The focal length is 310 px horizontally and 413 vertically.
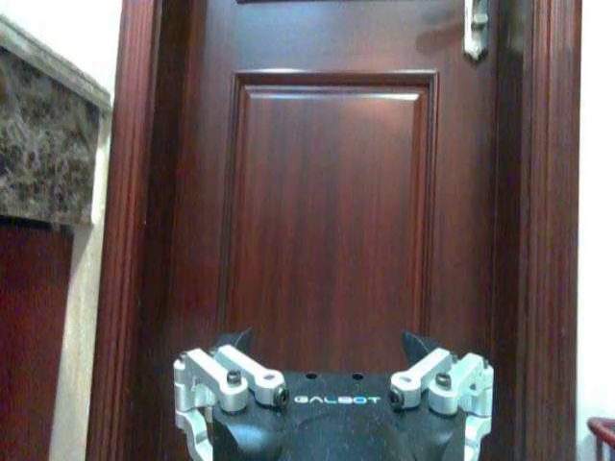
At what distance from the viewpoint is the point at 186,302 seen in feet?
2.246

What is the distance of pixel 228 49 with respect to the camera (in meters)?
0.713

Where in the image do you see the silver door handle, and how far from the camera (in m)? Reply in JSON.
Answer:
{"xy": [476, 27], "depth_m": 0.629}

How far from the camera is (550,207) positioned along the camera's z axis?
49.4cm

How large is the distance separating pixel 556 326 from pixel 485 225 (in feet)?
0.606

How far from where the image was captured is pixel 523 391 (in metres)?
0.497

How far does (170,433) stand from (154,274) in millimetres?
261

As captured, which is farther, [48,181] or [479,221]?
[479,221]

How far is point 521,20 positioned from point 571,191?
251 mm

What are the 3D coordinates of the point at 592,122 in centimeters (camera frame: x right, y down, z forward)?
(46.0, -13.7, 51.2)

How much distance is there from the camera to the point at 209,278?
683mm

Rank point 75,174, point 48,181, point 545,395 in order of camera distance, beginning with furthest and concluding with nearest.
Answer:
point 75,174 → point 48,181 → point 545,395

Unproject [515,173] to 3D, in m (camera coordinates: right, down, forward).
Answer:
(0.353, -0.079, 0.541)

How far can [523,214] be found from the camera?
516 mm

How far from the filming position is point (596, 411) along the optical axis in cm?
47.9

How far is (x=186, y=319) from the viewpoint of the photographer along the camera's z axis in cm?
68.2

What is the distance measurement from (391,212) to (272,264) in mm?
264
